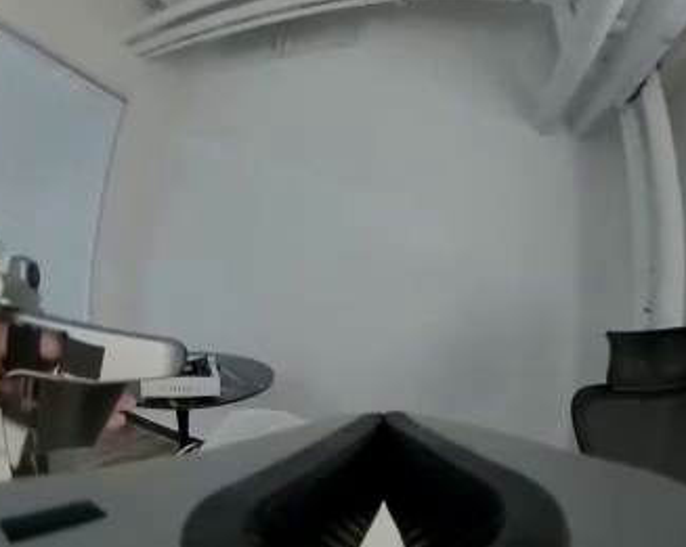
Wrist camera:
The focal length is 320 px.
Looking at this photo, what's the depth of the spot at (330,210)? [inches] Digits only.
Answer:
69.0
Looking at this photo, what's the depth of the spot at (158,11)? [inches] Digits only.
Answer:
81.7
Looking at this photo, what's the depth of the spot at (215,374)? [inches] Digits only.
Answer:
43.3
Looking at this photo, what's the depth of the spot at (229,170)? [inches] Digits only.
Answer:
78.7
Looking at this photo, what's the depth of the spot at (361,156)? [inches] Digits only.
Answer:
67.7
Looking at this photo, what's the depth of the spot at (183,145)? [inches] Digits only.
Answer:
85.2
